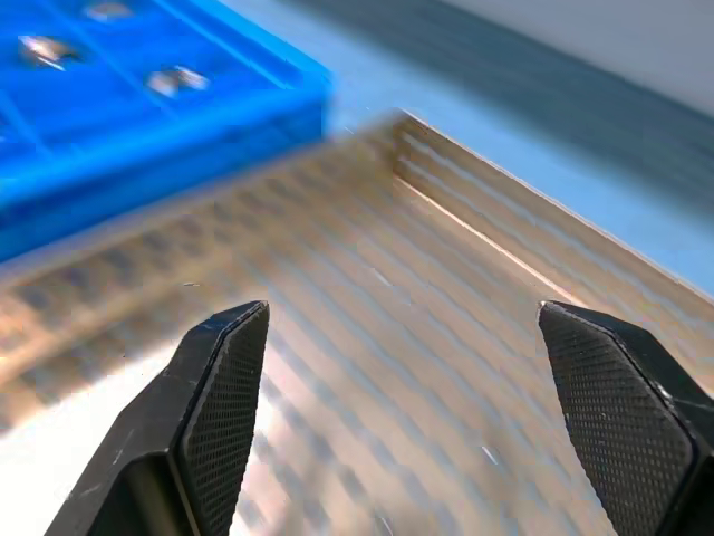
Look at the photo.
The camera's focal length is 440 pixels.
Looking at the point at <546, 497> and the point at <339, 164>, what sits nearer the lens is the point at <546, 497>.
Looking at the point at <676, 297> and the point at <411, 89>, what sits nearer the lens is the point at <676, 297>.
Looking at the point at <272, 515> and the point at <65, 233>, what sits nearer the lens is the point at <272, 515>.
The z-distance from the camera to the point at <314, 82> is 212 mm.
